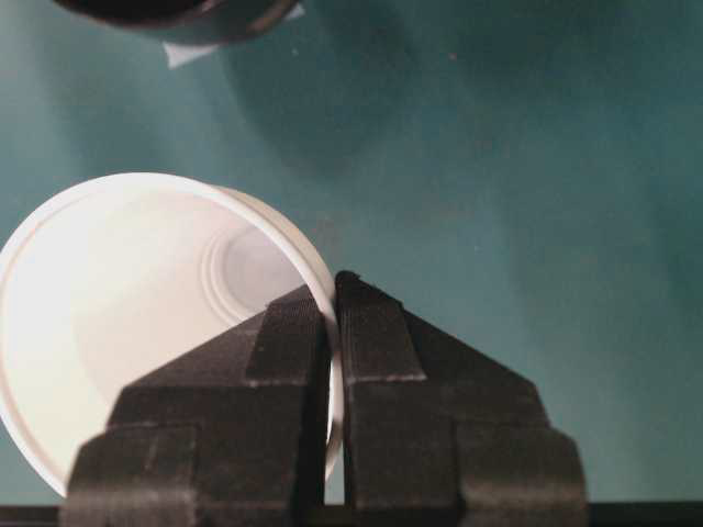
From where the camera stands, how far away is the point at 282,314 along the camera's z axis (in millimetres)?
121

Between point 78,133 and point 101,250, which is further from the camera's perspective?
point 78,133

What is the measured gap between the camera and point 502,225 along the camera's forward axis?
271 mm

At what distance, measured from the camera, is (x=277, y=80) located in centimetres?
26.5

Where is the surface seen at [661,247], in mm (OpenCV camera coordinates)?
(119, -10, 270)

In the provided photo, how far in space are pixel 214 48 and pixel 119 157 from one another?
2.18 inches

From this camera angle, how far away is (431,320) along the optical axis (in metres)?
0.28

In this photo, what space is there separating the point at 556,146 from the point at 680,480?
14.3 cm

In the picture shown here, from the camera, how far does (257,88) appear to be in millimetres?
266

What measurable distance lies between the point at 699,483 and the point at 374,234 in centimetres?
16.5

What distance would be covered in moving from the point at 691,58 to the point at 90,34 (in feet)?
0.72

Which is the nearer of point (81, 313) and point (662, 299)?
point (81, 313)

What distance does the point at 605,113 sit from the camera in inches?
10.32

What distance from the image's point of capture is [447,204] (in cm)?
27.1

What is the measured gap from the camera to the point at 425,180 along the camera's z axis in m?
0.27

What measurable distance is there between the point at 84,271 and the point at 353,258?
125mm

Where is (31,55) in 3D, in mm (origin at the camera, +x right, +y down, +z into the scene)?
(-119, -82, 268)

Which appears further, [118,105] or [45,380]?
[118,105]

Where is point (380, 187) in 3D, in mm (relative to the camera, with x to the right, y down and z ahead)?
(13, -33, 271)

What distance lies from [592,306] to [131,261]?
180 millimetres

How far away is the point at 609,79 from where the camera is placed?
0.26 meters
